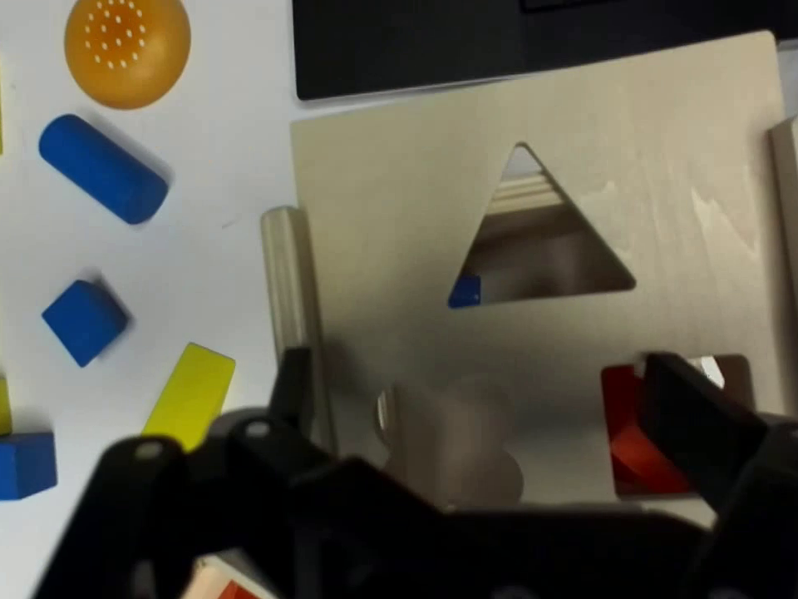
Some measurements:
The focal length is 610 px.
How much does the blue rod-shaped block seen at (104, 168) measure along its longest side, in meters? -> It measures roughly 0.068 meters.
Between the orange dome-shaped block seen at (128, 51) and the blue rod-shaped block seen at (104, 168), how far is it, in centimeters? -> 6.3 centimeters
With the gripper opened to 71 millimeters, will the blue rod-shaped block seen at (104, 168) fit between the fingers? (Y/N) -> Y
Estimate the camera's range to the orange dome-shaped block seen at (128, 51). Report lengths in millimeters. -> 313 millimeters or so.
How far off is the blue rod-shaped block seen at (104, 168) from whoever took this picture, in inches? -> The camera is 12.0 inches from the blue rod-shaped block seen at (104, 168).
